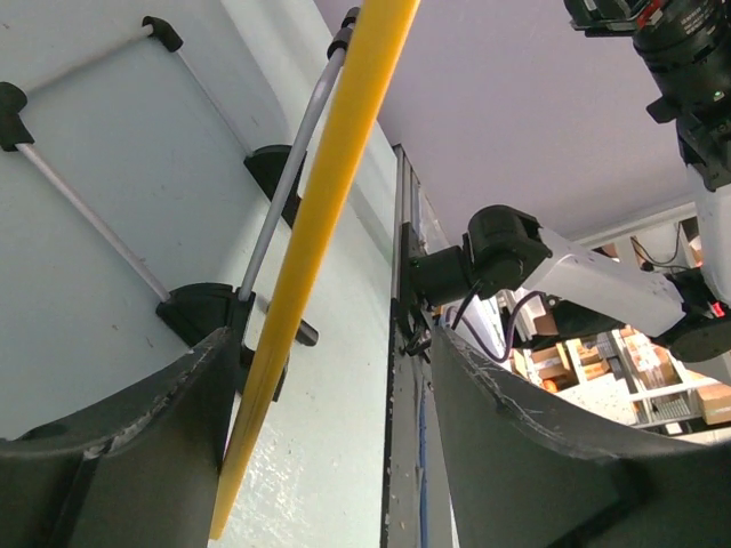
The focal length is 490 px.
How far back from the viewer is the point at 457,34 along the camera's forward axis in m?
0.713

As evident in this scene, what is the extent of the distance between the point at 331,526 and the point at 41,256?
0.213m

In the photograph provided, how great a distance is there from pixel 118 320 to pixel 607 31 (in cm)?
39.6

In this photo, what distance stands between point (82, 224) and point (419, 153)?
0.693m

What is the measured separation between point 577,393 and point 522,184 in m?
3.703

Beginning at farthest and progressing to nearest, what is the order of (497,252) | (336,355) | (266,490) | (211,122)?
(497,252) > (336,355) > (211,122) > (266,490)

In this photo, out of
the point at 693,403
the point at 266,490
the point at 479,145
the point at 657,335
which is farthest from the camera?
the point at 693,403

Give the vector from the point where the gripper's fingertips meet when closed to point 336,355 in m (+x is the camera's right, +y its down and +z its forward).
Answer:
(-0.013, 0.041, 0.212)

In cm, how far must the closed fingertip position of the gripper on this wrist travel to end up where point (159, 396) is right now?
6.7

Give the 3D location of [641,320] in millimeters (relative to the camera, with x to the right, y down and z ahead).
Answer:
(320, 54, 583)

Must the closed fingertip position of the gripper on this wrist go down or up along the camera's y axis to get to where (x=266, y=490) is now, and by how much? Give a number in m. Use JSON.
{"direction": "down", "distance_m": 0.089}

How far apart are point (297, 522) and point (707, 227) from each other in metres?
0.494

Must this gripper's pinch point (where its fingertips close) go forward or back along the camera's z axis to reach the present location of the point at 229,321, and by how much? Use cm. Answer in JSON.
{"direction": "forward", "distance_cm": 8.1}

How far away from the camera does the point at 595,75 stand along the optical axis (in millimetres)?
740

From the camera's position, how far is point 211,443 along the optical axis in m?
0.104

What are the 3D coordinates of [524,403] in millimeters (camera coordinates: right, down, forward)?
(27, 22, 86)

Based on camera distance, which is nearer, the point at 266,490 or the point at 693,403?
the point at 266,490

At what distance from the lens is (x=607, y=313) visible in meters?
0.579

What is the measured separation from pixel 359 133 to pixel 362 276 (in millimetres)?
392

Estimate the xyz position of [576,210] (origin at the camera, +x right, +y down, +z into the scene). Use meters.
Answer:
(0.372, -0.112, 0.885)

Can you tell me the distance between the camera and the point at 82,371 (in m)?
0.174

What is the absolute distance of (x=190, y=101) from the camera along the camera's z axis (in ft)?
0.978

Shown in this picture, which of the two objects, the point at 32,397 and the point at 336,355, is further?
the point at 336,355

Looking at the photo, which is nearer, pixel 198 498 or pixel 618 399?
pixel 198 498

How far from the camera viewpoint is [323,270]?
39.1 cm

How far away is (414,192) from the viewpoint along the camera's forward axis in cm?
79.1

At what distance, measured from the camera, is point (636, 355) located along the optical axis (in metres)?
4.007
